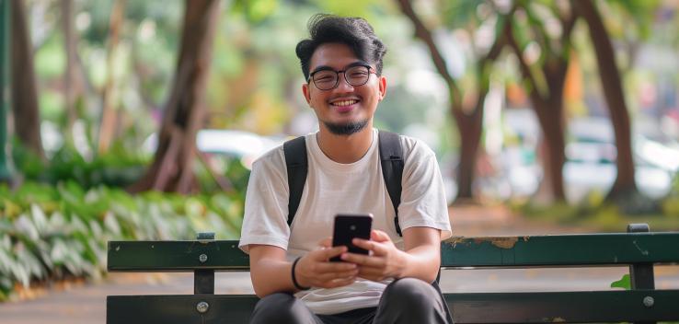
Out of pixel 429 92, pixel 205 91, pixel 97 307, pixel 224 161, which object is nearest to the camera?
pixel 97 307

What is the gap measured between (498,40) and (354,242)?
19.5 metres

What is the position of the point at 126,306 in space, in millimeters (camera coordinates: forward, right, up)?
(4223, -744, -506)

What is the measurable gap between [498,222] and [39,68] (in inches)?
1087

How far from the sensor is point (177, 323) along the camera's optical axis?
4234 mm

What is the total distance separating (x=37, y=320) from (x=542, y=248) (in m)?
4.29

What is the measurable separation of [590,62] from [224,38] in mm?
12493

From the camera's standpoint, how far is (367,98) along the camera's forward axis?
154 inches

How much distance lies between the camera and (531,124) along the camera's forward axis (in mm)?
48094

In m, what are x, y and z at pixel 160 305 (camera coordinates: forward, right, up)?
(4.23, -0.63, -0.50)

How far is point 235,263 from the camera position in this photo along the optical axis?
4.31m

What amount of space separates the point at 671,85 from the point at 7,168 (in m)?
50.6

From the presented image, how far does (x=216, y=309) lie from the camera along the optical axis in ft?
13.9

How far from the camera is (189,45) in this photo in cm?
1354

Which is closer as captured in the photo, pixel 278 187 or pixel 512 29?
pixel 278 187

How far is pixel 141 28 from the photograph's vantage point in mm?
38906

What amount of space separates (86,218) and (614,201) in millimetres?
9581

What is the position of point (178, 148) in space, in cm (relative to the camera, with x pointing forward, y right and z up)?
(1328, -176, 15)

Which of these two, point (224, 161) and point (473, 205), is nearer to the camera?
point (224, 161)

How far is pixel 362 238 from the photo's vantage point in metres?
3.50

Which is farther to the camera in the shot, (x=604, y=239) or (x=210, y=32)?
(x=210, y=32)

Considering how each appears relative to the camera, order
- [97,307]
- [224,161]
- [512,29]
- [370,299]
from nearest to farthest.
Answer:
1. [370,299]
2. [97,307]
3. [224,161]
4. [512,29]

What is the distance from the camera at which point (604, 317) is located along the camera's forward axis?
171 inches
